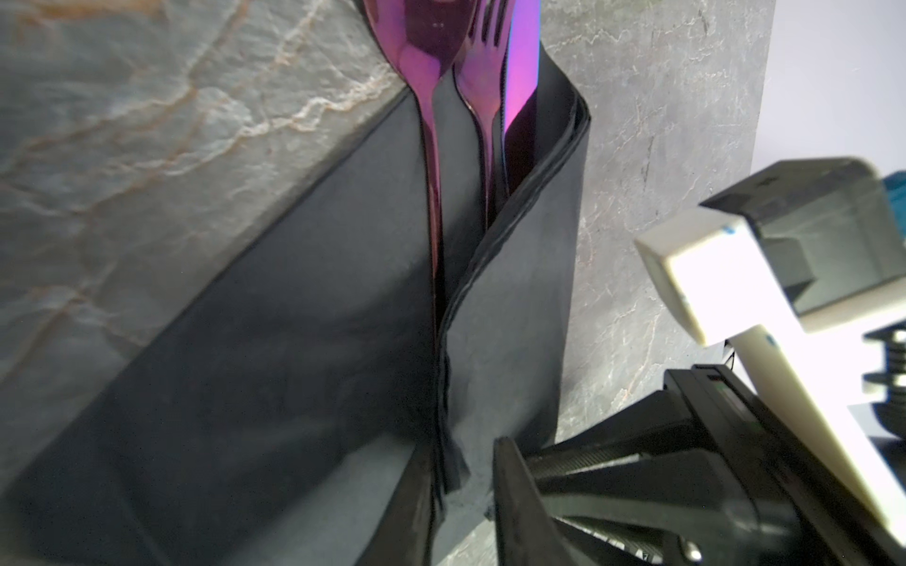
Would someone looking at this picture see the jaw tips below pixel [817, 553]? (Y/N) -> N.
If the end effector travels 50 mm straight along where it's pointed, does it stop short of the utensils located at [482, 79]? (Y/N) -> Y
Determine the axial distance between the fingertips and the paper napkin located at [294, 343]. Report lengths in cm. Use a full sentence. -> Only counting the approach direction, the paper napkin located at [294, 343] is forward of the fingertip plane by 0.9 cm.
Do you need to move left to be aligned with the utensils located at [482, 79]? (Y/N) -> N
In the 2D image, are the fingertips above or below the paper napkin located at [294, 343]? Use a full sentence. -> In the 2D image, the fingertips are below the paper napkin located at [294, 343].
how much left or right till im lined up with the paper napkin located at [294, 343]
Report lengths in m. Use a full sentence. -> Lining my fingers up with the paper napkin located at [294, 343] takes a sideways move of 0.044 m to the left.
